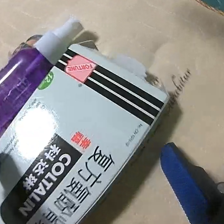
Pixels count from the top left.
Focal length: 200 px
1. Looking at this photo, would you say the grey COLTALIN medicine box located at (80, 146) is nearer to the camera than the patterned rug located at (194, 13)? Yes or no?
yes
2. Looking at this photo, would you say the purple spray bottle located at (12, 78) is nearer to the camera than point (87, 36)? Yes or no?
yes
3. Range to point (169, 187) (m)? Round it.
0.11m
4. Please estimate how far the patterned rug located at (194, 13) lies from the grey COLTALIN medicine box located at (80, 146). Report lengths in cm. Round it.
13cm
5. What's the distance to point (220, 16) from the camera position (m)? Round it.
0.13m
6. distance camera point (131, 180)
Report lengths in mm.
119mm
